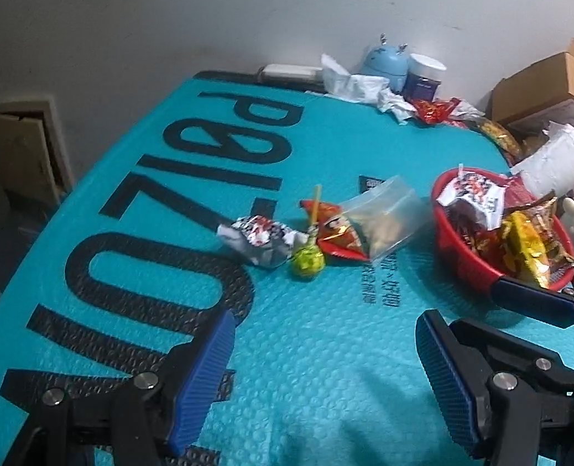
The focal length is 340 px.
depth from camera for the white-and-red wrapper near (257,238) about 28 cm
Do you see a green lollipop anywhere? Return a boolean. true
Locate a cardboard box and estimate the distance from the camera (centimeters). (567,83), 36 cm
